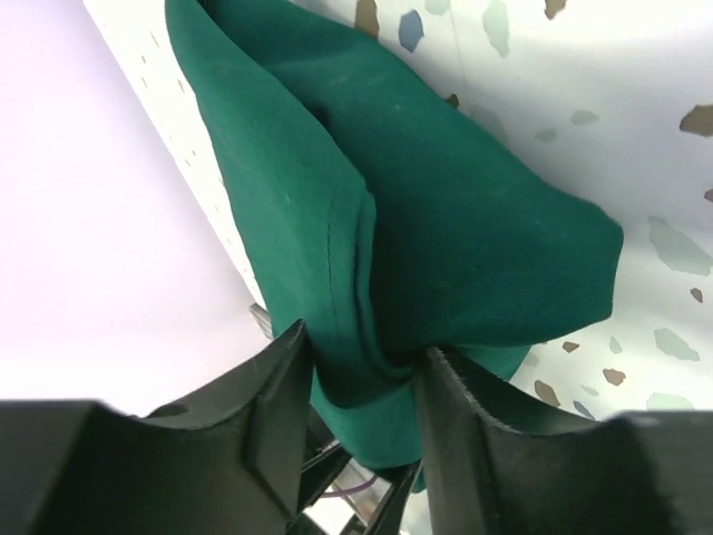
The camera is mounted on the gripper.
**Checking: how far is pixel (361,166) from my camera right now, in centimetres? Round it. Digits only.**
15

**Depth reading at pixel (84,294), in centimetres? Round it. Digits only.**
65

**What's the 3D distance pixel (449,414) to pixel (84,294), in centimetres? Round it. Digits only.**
72

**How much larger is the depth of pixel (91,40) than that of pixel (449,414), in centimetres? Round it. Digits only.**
49

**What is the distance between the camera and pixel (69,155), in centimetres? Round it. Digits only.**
60

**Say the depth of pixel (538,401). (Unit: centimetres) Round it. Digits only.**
8

